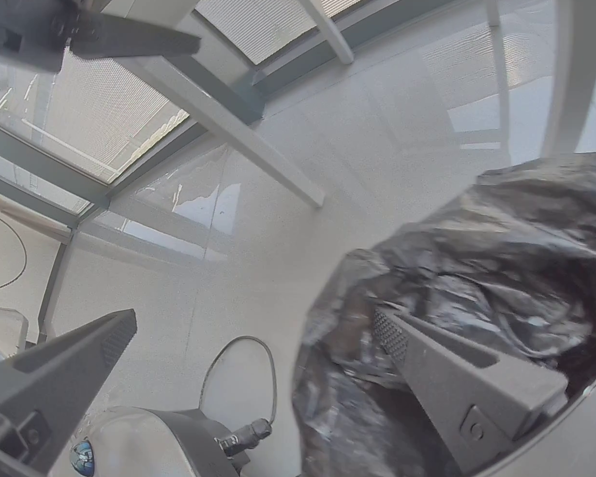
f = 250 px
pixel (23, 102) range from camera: 0.64 meters
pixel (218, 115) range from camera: 0.25 meters
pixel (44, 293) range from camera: 1.94 meters
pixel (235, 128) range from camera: 0.27 meters
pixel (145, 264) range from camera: 0.79 meters
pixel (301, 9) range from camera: 0.48 meters
